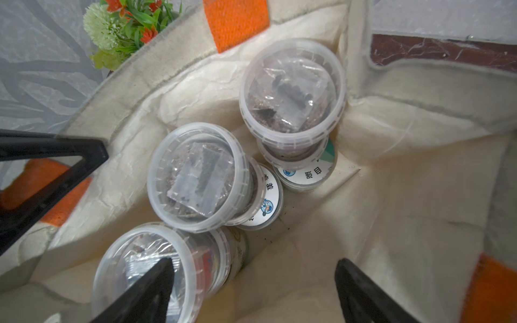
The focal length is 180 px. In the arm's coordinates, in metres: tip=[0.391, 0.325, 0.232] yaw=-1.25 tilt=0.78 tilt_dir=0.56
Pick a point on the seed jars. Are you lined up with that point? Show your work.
Seed jars: at (198, 176)
Where the gripper would land if lowered vertically: (282, 235)
Gap right in the image: about -0.041 m
Gap up in the image: about 0.048 m
Image right, in the arm's axes = (cos(yaw), sin(yaw)) = (cos(-1.25), sin(-1.25)) = (0.315, -0.949)
Image up, in the arm's axes = (-sin(yaw), cos(yaw)) = (0.949, 0.315)
Move = gap right * image right + gap up * image up = -0.041 * (0.315, -0.949) + 0.048 * (0.949, 0.315) = (0.033, 0.054) m
New position = tip + move = (0.391, 0.325) + (0.033, 0.054) = (0.424, 0.379) m
Distance to move = sqrt(0.033^2 + 0.054^2) = 0.063 m
Lined up (within 0.02 m)? 0.063 >= 0.02, so no
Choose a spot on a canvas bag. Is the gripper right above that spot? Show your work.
Canvas bag: at (139, 112)
Where the gripper would land if lowered vertically: (282, 235)
Gap right in the image: about -0.097 m
Gap up in the image: about 0.099 m
Image right, in the arm's axes = (cos(yaw), sin(yaw)) = (cos(-1.25), sin(-1.25)) = (0.315, -0.949)
Image up, in the arm's axes = (-sin(yaw), cos(yaw)) = (0.949, 0.315)
Move = gap right * image right + gap up * image up = -0.097 * (0.315, -0.949) + 0.099 * (0.949, 0.315) = (0.063, 0.123) m
New position = tip + move = (0.391, 0.325) + (0.063, 0.123) = (0.454, 0.448) m
Distance to move = sqrt(0.063^2 + 0.123^2) = 0.138 m
Lined up (within 0.02 m)? 0.138 >= 0.02, so no
